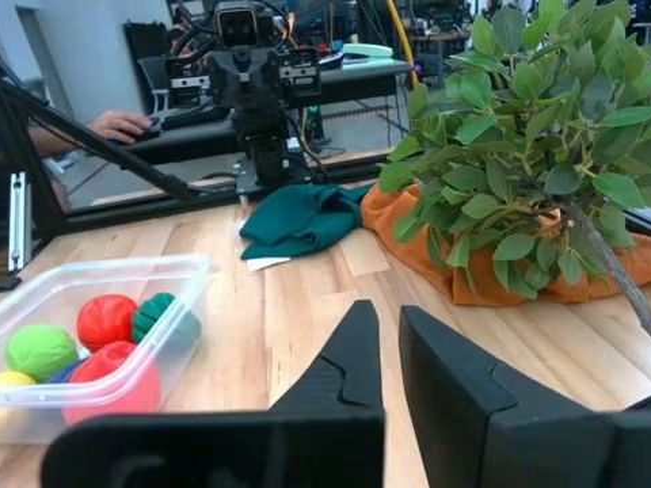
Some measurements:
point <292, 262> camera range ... 513 millimetres
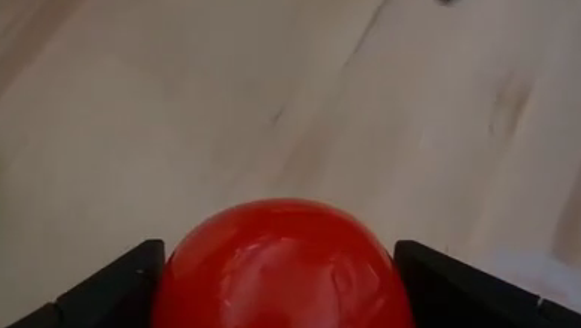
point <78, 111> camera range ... 184 millimetres
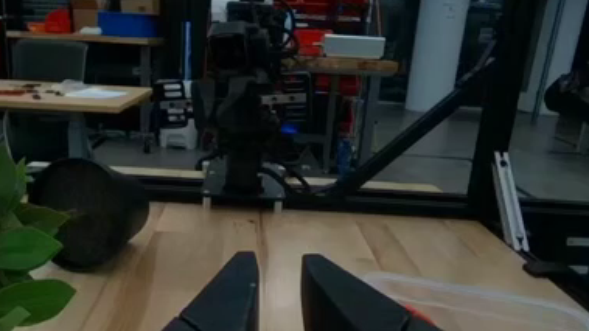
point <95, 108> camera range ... 2065 millimetres
